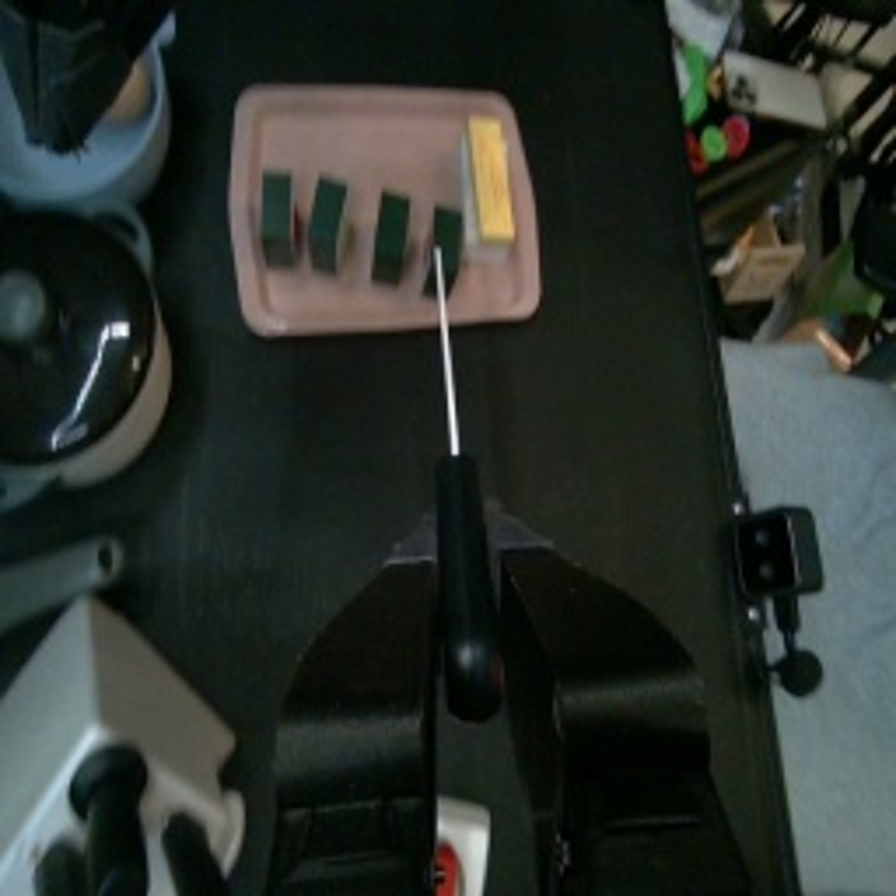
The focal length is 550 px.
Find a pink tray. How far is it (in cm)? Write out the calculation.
Position in the image: (355, 309)
Edges: (229, 210), (533, 210)
Size in the image = 533 - 229 = 304 px
Real size ≈ 22.9 cm
Depth = focal length × real size / size in the image = 550 × 22.9 / 304 = 41.4 cm
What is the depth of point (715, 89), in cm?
60.1
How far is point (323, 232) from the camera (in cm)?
35.8
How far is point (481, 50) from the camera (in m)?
0.463
